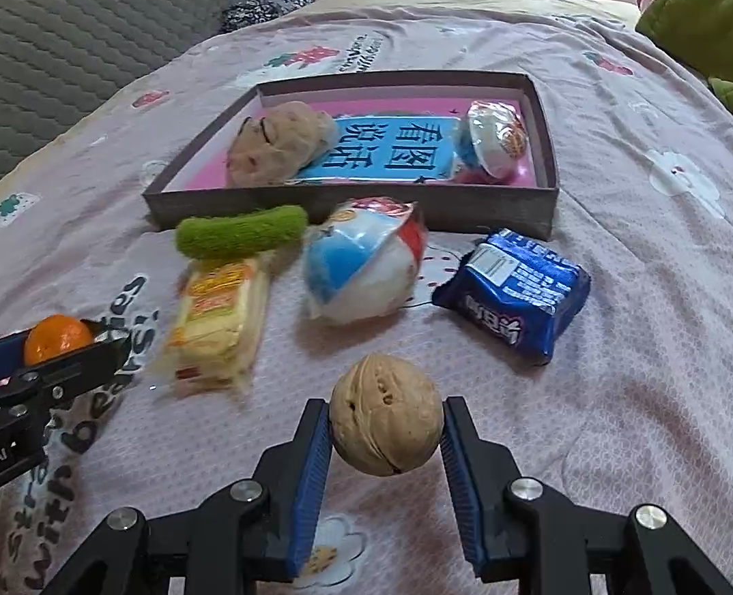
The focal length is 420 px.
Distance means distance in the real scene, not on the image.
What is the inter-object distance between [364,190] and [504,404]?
5.90 inches

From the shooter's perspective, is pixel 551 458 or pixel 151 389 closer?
pixel 551 458

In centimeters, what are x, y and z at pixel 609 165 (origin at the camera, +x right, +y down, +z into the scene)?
(19.2, -10.7, 28.2)

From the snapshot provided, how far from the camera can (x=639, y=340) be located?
0.548 ft

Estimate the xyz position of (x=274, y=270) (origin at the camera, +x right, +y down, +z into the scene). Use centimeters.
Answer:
(-5.2, -1.5, 23.4)

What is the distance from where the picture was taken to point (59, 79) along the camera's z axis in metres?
0.624

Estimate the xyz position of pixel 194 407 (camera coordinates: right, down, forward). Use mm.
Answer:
(-77, 49, 172)

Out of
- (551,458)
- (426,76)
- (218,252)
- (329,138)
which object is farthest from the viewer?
(426,76)

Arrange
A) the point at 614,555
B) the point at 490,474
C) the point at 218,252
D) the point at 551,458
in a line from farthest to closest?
the point at 218,252, the point at 551,458, the point at 490,474, the point at 614,555

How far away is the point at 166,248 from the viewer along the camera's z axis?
0.282 meters

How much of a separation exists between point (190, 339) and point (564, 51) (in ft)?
1.992

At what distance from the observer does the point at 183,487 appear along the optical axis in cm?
14.4

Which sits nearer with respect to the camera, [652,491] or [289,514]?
[289,514]

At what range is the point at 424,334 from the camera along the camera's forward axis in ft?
0.628

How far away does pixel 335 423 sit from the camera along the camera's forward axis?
0.109 m

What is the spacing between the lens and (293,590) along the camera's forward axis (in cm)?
11.5

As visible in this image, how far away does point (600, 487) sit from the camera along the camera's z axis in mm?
127

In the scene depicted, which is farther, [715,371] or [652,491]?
[715,371]

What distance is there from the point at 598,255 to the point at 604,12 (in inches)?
45.67

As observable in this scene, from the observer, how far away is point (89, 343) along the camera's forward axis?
160 mm

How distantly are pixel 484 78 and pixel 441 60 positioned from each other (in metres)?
0.152

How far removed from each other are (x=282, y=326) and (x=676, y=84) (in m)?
0.559
